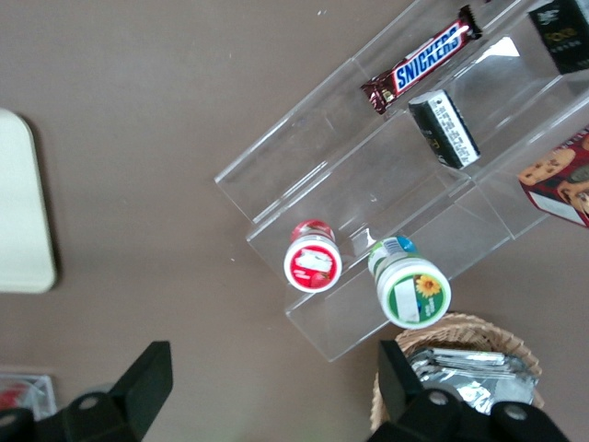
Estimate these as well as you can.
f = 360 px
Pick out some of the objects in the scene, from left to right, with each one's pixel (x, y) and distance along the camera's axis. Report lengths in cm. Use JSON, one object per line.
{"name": "white plastic tray", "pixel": [27, 263], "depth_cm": 53.7}
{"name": "white jar with red label", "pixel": [313, 263], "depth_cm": 33.7}
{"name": "Snickers chocolate bar", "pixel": [386, 87], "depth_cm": 41.9}
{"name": "white jar with green label", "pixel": [412, 293], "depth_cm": 27.5}
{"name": "wicker basket", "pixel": [458, 331], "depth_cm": 52.0}
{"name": "silver foil package", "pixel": [481, 379], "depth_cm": 48.5}
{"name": "red cookie box", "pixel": [558, 183], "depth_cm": 28.0}

